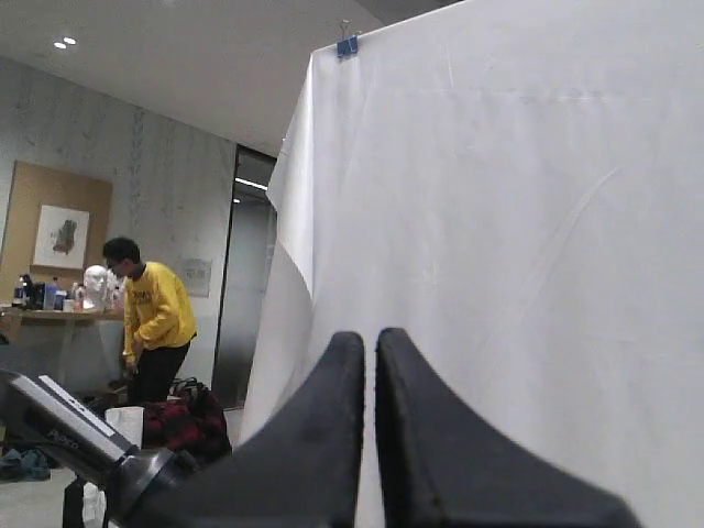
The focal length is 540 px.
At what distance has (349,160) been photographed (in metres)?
1.033

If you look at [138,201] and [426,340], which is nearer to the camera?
[426,340]

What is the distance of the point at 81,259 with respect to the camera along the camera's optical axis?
4753 mm

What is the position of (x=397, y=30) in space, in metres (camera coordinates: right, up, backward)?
(0.088, 0.399, -1.027)

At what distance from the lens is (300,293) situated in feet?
3.362

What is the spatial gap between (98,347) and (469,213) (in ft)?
14.880

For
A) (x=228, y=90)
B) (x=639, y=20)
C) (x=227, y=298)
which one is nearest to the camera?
(x=639, y=20)

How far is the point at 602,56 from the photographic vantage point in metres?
0.793

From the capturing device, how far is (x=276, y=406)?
3.448 feet

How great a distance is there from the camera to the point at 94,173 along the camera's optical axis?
15.826 feet

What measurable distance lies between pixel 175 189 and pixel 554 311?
16.439ft

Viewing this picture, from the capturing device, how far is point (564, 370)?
75.1 centimetres

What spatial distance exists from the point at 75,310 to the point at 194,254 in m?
1.251

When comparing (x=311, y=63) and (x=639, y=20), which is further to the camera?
(x=311, y=63)

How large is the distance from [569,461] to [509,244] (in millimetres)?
307

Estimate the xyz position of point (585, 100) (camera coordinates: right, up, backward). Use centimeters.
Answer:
(34.2, 20.6, -79.5)

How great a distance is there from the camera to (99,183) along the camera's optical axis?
486.6cm

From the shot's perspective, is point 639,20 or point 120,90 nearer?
point 639,20

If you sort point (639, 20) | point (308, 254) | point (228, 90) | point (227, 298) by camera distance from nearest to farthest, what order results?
point (639, 20)
point (308, 254)
point (228, 90)
point (227, 298)

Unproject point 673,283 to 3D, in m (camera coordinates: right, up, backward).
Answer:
(0.408, -0.052, -0.691)

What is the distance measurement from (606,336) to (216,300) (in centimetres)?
520.5

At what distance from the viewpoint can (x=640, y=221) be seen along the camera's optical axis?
72.4 centimetres

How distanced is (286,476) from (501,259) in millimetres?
801
